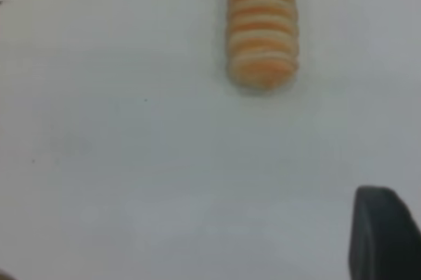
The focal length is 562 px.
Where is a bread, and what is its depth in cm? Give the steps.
Location: (264, 17)
Edge pixels: (226, 20), (297, 20)
Apparent size = 297 - 226 = 71 px
Real size ≈ 6.2 cm
Depth = focal length * real size / apparent size = 562 * 6.2 / 71 = 49.1 cm
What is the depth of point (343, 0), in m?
0.54
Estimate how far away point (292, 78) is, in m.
0.50
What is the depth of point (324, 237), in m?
0.42
